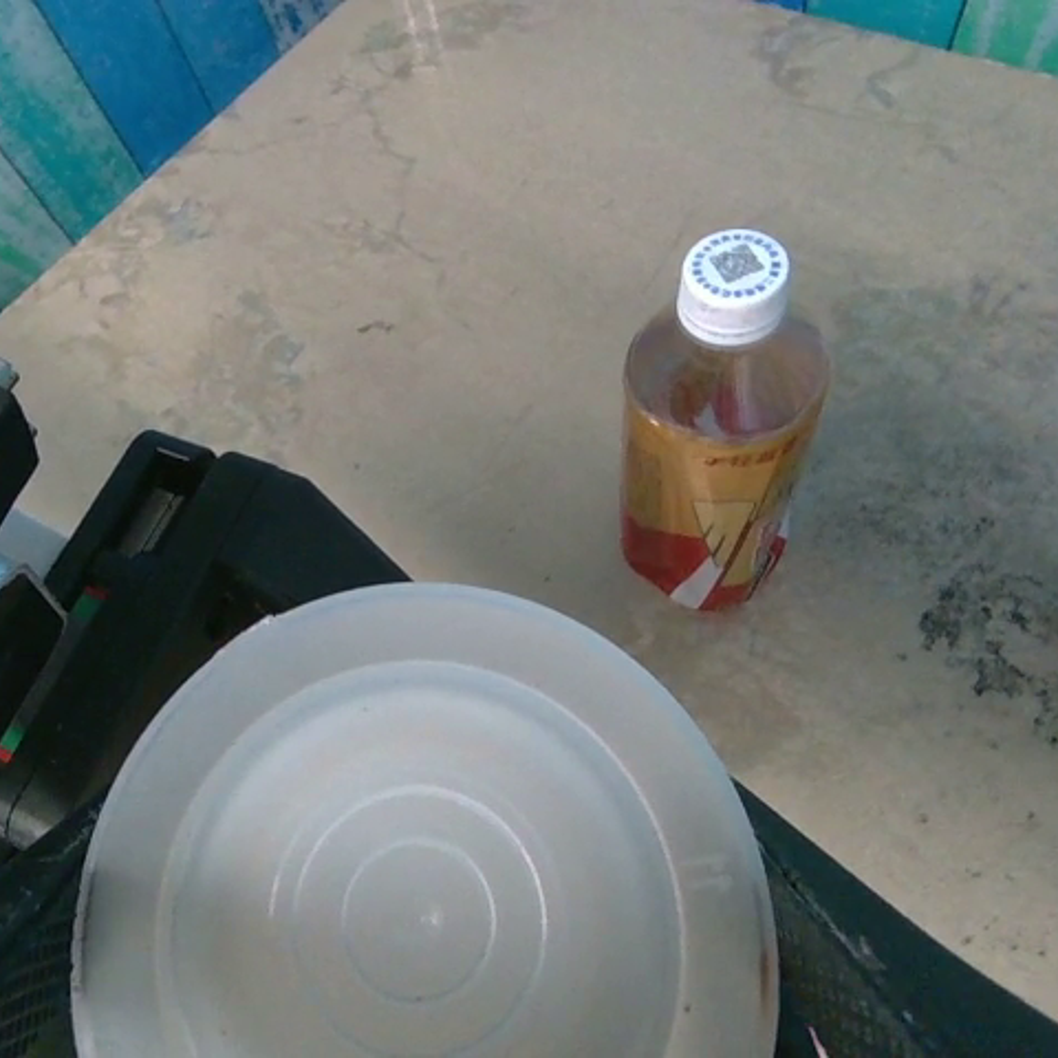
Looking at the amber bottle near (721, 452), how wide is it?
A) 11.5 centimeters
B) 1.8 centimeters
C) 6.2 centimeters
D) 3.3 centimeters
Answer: C)
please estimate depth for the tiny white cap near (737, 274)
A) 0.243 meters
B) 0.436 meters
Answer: A)
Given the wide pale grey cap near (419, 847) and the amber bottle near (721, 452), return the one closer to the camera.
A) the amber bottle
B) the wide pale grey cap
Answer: B)
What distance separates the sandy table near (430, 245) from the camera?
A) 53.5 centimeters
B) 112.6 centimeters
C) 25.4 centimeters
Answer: A)
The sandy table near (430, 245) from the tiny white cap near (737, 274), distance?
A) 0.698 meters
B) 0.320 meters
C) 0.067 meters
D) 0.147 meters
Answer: B)
